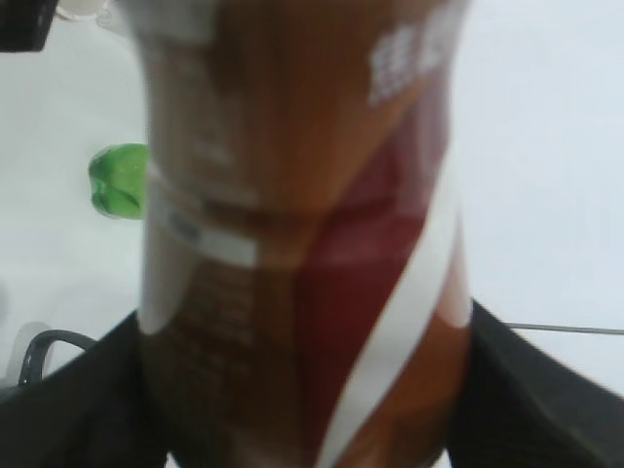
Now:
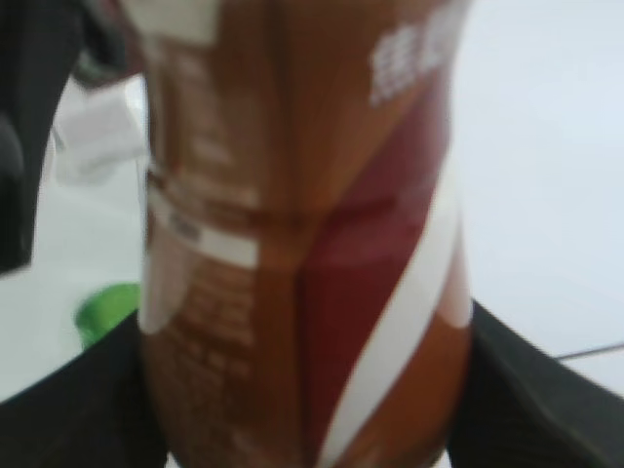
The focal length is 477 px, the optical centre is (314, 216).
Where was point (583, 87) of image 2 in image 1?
out of view
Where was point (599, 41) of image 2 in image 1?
out of view
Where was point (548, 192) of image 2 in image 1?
[588, 164]
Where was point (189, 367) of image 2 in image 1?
on the gripper
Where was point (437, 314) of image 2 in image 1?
on the gripper
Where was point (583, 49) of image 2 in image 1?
out of view
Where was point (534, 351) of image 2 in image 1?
on the gripper
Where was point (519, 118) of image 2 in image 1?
[581, 80]
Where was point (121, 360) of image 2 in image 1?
on the gripper
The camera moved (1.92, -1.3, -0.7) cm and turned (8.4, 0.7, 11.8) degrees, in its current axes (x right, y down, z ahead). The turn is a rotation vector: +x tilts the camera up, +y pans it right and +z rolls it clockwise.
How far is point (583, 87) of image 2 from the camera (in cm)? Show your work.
In image 1: out of view, so can't triangulate
Estimated depth ~ 56.5 cm
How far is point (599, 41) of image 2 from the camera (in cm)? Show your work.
In image 1: out of view, so can't triangulate
Estimated depth ~ 56.4 cm
